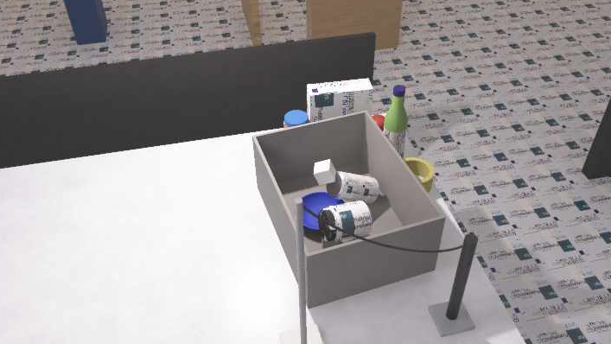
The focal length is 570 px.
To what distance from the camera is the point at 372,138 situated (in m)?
1.433

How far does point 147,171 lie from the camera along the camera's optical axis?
154.0cm

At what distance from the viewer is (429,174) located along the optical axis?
143.9 cm

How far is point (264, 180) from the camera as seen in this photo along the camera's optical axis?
1344mm

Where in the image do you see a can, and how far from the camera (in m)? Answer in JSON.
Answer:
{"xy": [353, 187], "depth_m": 1.348}

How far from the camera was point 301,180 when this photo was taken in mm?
1498

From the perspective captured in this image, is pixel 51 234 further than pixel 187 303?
Yes

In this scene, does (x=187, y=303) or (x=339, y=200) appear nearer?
(x=187, y=303)

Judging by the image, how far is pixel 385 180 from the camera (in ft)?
4.621

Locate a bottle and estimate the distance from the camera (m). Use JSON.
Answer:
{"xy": [397, 120], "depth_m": 1.440}

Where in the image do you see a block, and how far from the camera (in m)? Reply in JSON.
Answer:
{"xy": [324, 172], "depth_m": 1.313}

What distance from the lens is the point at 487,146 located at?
2.563m

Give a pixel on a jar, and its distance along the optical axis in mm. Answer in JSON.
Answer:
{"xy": [346, 219], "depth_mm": 1242}

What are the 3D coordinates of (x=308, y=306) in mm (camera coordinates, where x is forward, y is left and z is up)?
(1195, -6, -281)

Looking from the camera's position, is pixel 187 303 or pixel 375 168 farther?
pixel 375 168

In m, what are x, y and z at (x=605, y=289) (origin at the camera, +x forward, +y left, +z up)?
(1.969, -1.041, -0.406)

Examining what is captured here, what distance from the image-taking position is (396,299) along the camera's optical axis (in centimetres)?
121.5

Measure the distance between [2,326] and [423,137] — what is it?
190.8cm

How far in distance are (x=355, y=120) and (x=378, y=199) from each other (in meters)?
0.208

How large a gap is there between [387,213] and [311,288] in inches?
13.19

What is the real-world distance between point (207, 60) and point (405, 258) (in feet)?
2.990
